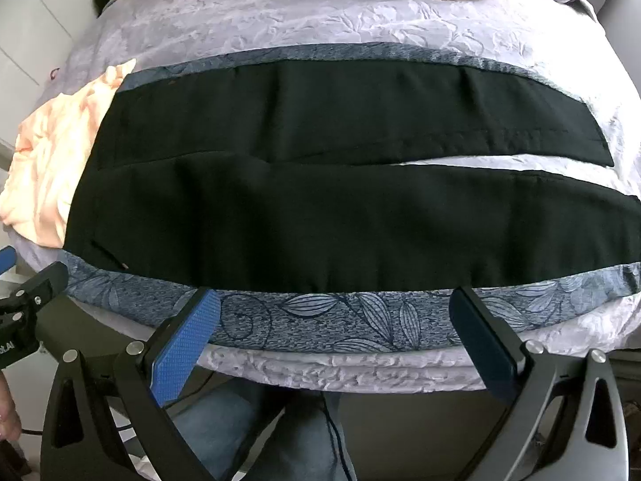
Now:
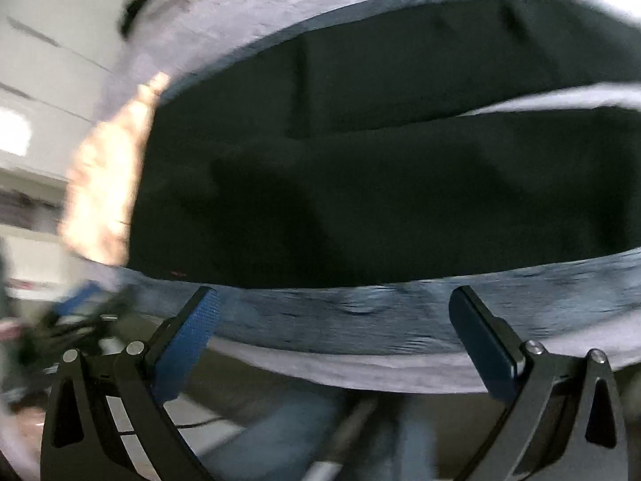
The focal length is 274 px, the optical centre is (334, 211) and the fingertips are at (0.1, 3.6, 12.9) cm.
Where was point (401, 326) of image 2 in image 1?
[340, 329]
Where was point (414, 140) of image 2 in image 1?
[369, 179]
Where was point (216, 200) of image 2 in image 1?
[178, 199]
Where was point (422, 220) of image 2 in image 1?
[362, 244]
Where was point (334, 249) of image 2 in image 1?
[287, 260]
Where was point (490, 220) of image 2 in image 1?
[417, 249]
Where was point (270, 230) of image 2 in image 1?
[230, 237]
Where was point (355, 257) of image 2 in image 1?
[304, 267]
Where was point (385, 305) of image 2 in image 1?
[327, 310]
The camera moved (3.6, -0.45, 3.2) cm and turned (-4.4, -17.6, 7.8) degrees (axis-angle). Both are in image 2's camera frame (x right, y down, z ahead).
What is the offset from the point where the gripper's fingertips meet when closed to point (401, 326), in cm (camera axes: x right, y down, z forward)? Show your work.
In image 1: (340, 329)
Lens distortion: too large to triangulate
Depth by eye: about 18.0 cm
Right of the camera: about 4.8 cm
Down from the camera: about 8.2 cm
Offset = (right, down, depth) - fingertips = (4.8, 8.2, 18.0) - (0.1, 3.6, 12.9) = (4.7, 4.6, 5.1) cm
Is that point where the fingertips would close? no
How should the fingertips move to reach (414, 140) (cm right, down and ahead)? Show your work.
In image 1: (369, 179)
Lens distortion: too large to triangulate
Depth by eye: about 17.1 cm
Right of the camera: about 5.3 cm
Down from the camera: about -4.7 cm
Offset = (right, down, depth) - fingertips = (5.3, -4.7, 17.1) - (0.1, 3.6, 12.9) = (5.2, -8.3, 4.2) cm
Is that point where the fingertips would close? no
